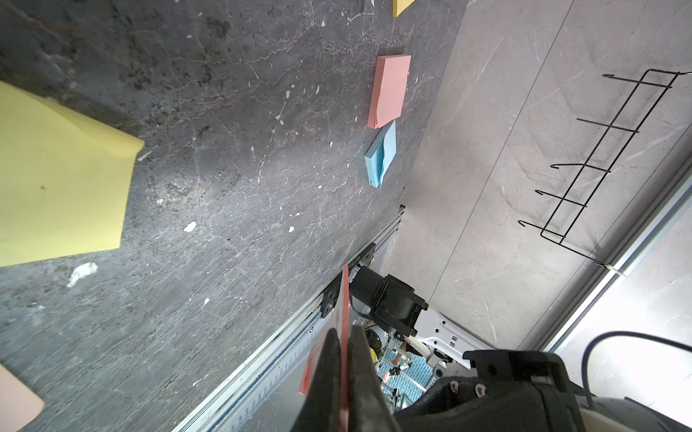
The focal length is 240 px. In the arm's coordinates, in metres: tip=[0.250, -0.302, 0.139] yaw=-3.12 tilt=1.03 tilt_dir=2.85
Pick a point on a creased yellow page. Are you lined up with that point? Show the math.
Creased yellow page: pixel (66, 156)
Where the gripper would land if lowered straight down: (171, 219)
Offset right in the picture: about -0.019 m
Offset up in the picture: about 0.051 m
Picture right, in the arm's axes = (cos(yaw), sin(yaw)) = (cos(-3.12), sin(-3.12)) = (-1.000, -0.022)
Picture up, in the arm's axes = (-sin(yaw), cos(yaw)) = (0.022, -1.000)
Move = offset right * picture right + offset up * picture up = -0.019 * (-1.000, -0.022) + 0.051 * (0.022, -1.000) = (0.020, -0.051) m
Goal = tip + move = (0.250, -0.302) + (0.020, -0.051) = (0.270, -0.353) m
Length of the move = sqrt(0.020^2 + (-0.051)^2) = 0.055 m
Lined up (within 0.02 m)? 0.055 >= 0.02, so no
